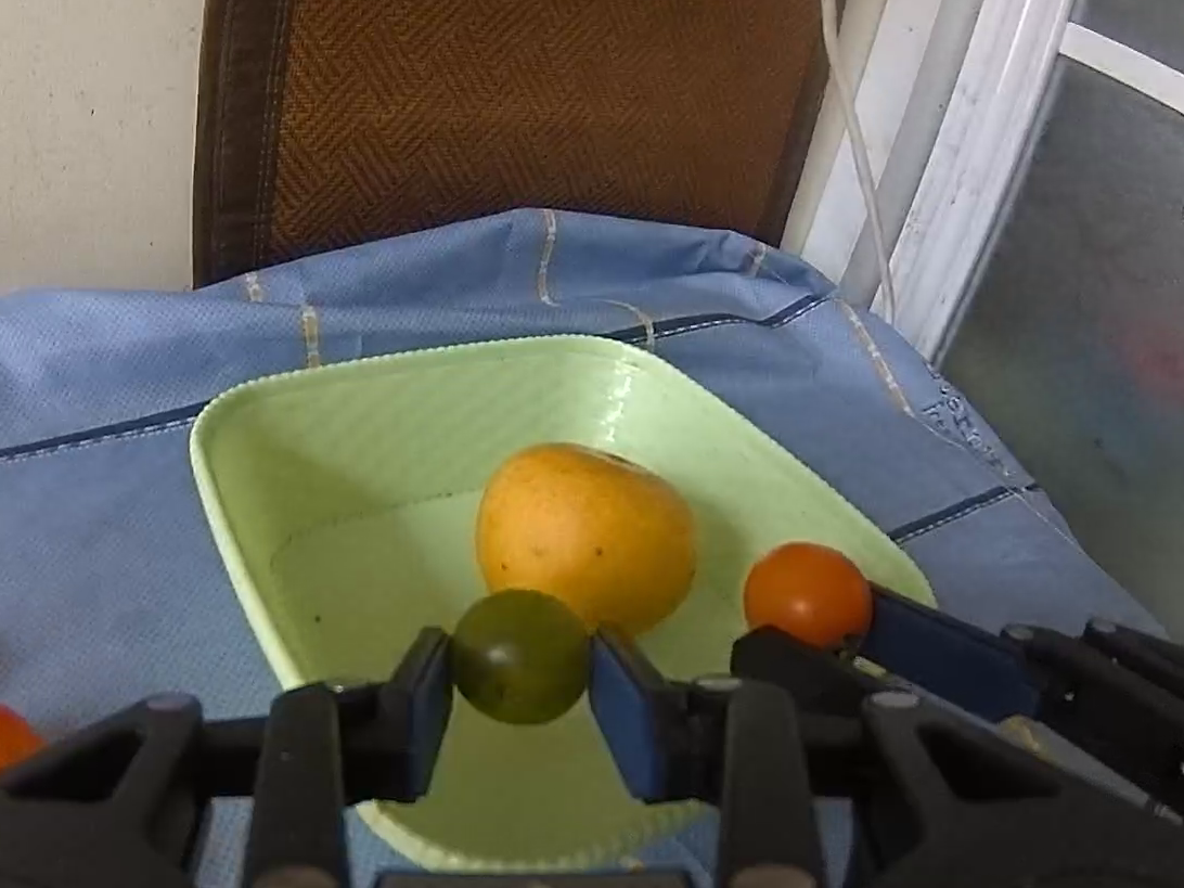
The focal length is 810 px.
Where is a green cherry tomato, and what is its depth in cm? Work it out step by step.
Position in the image: (519, 654)
Edges: (510, 724), (527, 590)
Apparent size = √((527 − 510)² + (724 − 590)²) = 135 px
Actual size ≈ 2.5 cm
Depth = focal length × actual size ÷ apparent size = 810 × 2.5 ÷ 135 = 15.0 cm
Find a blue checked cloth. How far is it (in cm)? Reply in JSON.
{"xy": [59, 473], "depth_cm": 25.9}
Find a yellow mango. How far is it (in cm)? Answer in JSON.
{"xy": [584, 538], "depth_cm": 20.3}
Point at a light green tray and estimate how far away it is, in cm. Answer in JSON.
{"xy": [254, 473], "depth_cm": 22.9}
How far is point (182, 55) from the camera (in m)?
0.292
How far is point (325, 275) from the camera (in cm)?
35.1
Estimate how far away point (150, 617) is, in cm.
21.7
